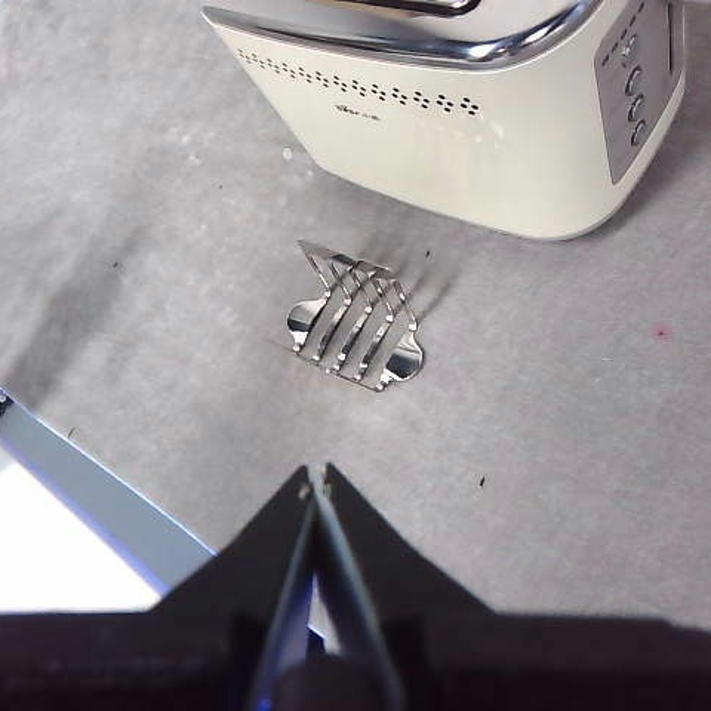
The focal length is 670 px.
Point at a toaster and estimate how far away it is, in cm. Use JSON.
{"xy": [468, 120], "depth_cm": 32.8}
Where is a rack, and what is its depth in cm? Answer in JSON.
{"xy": [357, 314], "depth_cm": 47.7}
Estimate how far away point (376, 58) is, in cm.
32.1
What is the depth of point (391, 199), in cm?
50.1
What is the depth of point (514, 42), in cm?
27.8
